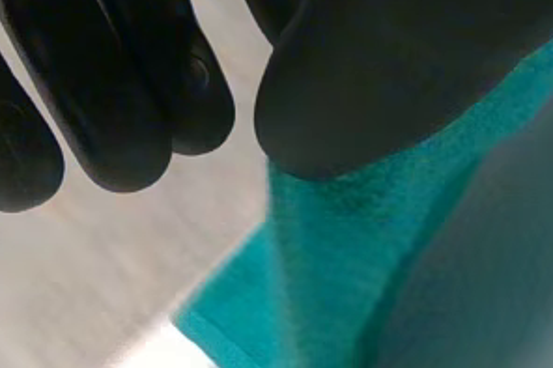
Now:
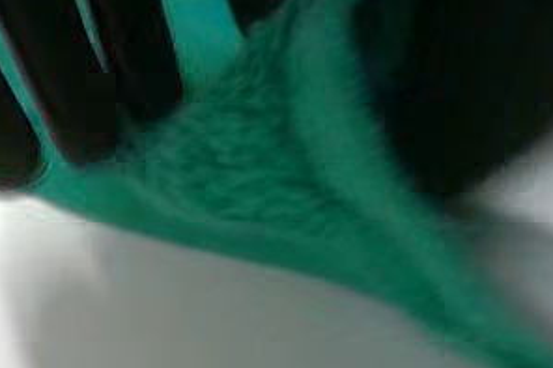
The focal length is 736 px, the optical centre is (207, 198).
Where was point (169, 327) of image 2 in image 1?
out of view
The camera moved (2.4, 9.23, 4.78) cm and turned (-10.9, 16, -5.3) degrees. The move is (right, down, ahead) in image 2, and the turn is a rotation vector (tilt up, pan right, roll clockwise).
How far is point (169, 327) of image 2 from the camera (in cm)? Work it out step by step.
Match in image 1: out of view, so can't triangulate
Depth by eye ≈ 14.7 cm
